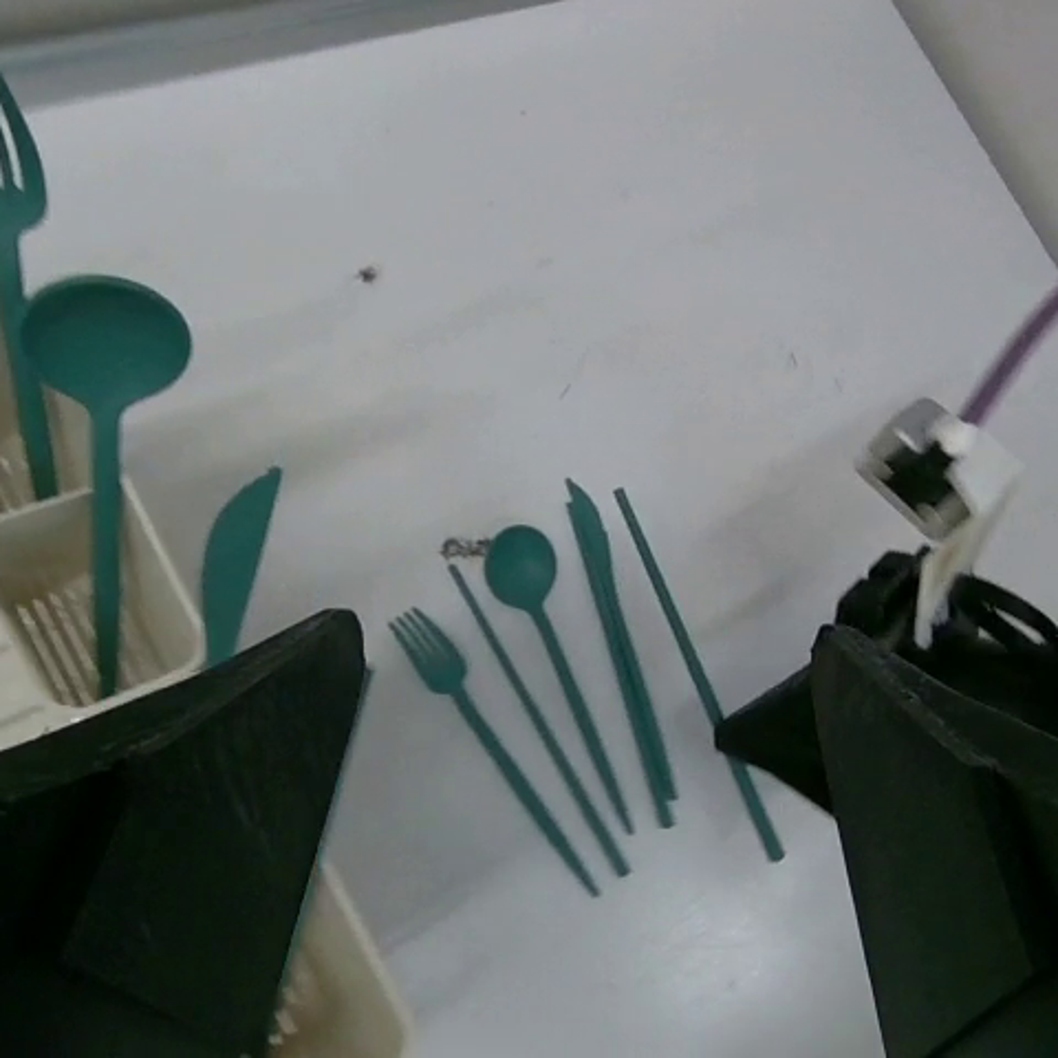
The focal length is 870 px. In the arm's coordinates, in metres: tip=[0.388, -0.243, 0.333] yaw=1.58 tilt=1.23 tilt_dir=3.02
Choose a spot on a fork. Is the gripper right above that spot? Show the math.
Fork: pixel (428, 649)
Going straight down, the gripper lands at: (376, 755)
Error right in the image ≈ 0.019 m
Error up in the image ≈ 0.053 m
Image right, in the arm's axes = (cos(yaw), sin(yaw)) = (cos(1.58), sin(1.58)) = (-0.009, 1.000)
Image up, in the arm's axes = (-sin(yaw), cos(yaw)) = (-1.000, -0.009)
Move = error right * image right + error up * image up = 0.019 * (-0.009, 1.000) + 0.053 * (-1.000, -0.009) = (-0.053, 0.019) m
New position = tip + move = (0.388, -0.243) + (-0.053, 0.019) = (0.335, -0.224) m
Length of the move = sqrt((-0.053)^2 + 0.019^2) = 0.056 m
Lined up (within 0.02 m)? 0.056 >= 0.02, so no
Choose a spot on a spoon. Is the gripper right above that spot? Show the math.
Spoon: pixel (104, 340)
Going straight down, the gripper lands at: (376, 755)
Error right in the image ≈ -0.104 m
Error up in the image ≈ 0.090 m
Image right, in the arm's axes = (cos(yaw), sin(yaw)) = (cos(1.58), sin(1.58)) = (-0.009, 1.000)
Image up, in the arm's axes = (-sin(yaw), cos(yaw)) = (-1.000, -0.009)
Move = error right * image right + error up * image up = -0.104 * (-0.009, 1.000) + 0.090 * (-1.000, -0.009) = (-0.089, -0.105) m
New position = tip + move = (0.388, -0.243) + (-0.089, -0.105) = (0.299, -0.348) m
Length of the move = sqrt((-0.089)^2 + (-0.105)^2) = 0.138 m
Lined up (within 0.02 m)? 0.138 >= 0.02, so no
